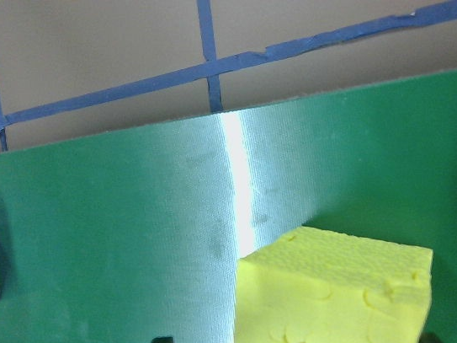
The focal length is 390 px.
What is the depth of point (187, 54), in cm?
27.4
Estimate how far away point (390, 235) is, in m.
0.165
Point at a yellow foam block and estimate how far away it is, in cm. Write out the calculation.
Pixel: (332, 305)
Endpoints: (236, 314), (424, 320)
Apparent size = sqrt((424 - 236)^2 + (320 - 314)^2) = 188 px
True size ≈ 5.9 cm
Distance = focal length * true size / apparent size = 390 * 5.9 / 188 = 12.2 cm
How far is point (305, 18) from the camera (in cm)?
23.5
